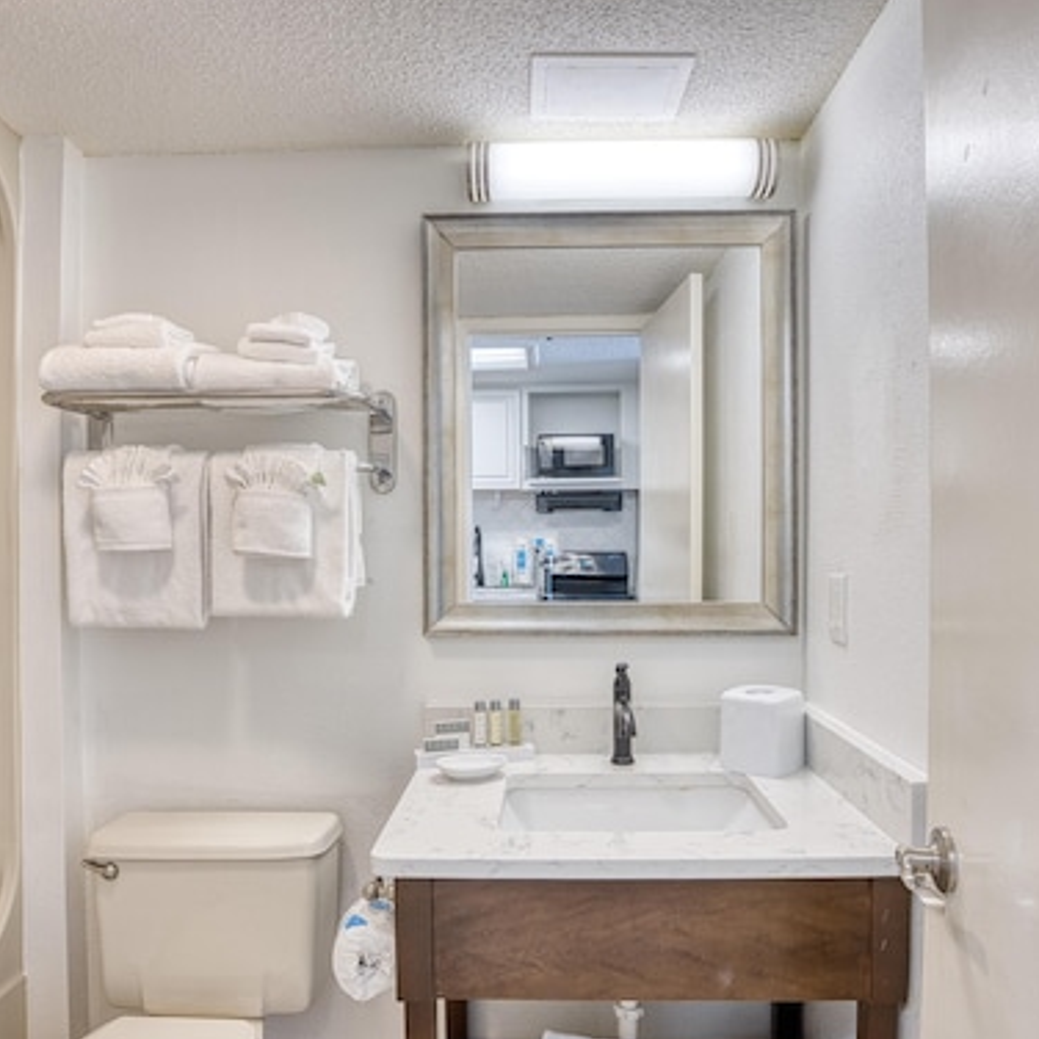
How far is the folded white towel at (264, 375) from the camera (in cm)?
149.3
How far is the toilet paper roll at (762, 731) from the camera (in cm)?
155.8
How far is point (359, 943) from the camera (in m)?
1.320
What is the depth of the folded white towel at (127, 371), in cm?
147.5
